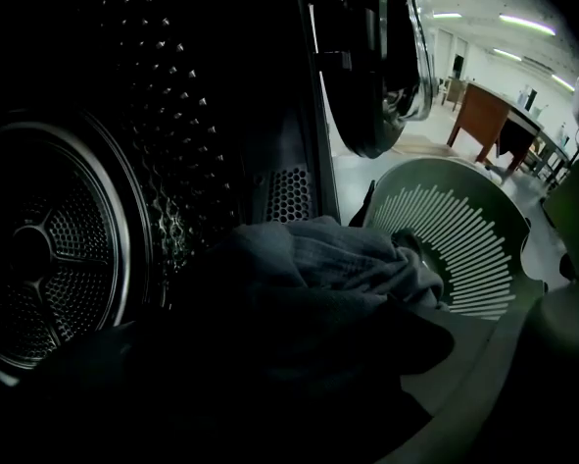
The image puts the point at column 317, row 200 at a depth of 13.1cm.
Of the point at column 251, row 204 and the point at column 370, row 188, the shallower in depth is the point at column 251, row 204.
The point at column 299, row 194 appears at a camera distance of 13.2cm.
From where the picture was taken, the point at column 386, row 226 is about 30.2cm away.
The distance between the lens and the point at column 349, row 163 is 69.5cm.
